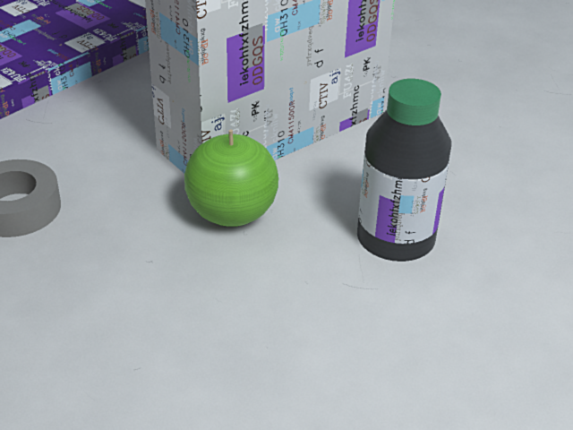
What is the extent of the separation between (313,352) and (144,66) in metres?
0.337

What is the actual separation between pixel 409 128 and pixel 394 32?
12.06 inches

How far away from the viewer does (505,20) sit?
833 millimetres

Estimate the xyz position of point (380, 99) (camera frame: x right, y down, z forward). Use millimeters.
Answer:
(72, -87, 697)

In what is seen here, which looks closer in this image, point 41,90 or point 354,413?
point 354,413

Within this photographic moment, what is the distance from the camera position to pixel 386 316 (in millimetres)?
538

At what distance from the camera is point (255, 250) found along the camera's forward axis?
58.0 cm

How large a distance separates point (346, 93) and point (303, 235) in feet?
0.426

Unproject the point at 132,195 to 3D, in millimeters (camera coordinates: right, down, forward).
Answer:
(-104, -13, 621)

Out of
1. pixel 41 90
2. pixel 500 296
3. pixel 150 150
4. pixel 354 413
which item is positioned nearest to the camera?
pixel 354 413

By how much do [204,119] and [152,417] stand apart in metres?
0.202

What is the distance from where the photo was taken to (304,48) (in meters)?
0.615

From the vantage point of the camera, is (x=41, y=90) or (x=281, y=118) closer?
(x=281, y=118)

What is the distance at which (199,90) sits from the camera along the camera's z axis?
1.889 feet

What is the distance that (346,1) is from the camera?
0.617 m

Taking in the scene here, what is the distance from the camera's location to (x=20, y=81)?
688 mm

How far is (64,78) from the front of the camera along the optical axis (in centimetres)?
71.8
